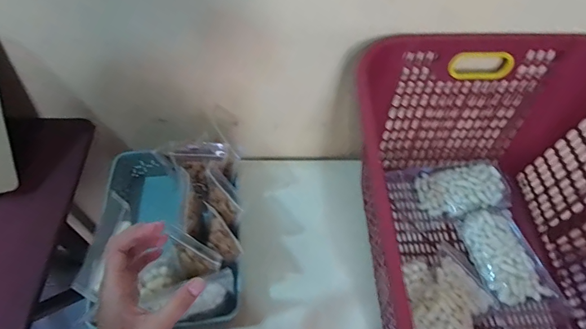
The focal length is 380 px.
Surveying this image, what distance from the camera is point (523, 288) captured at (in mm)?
661

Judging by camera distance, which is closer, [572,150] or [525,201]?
[572,150]

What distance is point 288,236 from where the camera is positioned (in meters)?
0.728

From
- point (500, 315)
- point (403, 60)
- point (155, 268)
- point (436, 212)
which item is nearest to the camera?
point (155, 268)

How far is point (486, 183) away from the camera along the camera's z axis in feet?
2.486

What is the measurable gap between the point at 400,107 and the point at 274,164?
286mm

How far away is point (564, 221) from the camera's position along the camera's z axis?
677 mm

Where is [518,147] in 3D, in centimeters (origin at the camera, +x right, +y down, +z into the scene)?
(44.3, -3.3, 75.1)

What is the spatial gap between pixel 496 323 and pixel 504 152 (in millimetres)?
329

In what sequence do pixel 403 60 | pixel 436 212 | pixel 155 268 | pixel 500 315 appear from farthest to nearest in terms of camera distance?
pixel 436 212 > pixel 500 315 > pixel 403 60 > pixel 155 268

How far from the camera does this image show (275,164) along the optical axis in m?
0.821

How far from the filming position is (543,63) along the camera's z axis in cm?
63.7

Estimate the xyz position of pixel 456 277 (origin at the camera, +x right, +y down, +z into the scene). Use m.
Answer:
(0.271, 0.188, 0.637)

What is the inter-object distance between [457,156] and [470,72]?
22.8cm

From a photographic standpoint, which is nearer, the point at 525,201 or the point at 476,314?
the point at 476,314

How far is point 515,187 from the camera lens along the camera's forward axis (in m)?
0.791

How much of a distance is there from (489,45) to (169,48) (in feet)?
1.705

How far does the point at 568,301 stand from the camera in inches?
26.05

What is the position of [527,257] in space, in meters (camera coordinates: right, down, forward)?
(0.420, 0.166, 0.687)

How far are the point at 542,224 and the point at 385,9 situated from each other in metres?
0.499

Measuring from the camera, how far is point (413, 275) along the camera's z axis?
0.649m

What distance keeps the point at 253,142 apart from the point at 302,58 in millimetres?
210
